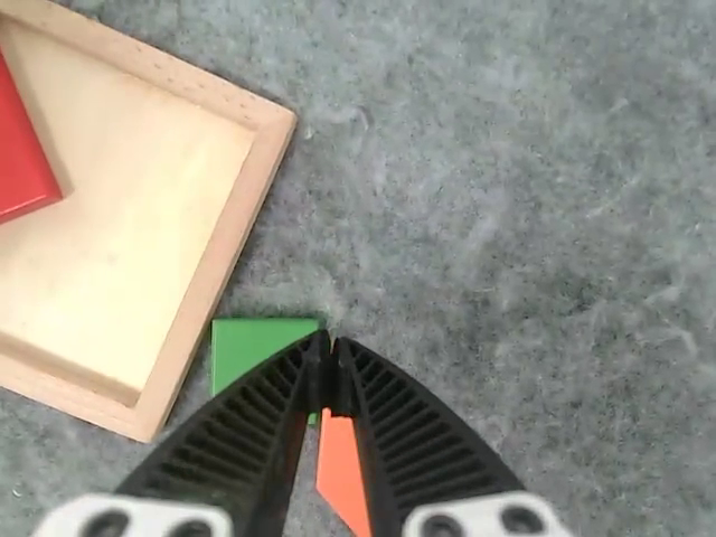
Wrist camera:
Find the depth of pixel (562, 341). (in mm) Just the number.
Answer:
181
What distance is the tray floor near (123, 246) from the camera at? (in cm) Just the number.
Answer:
17.1
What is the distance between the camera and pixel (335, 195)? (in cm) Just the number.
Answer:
17.7
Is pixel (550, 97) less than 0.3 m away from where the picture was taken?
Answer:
yes
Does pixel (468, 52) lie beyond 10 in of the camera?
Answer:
no
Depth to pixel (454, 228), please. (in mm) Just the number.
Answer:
180
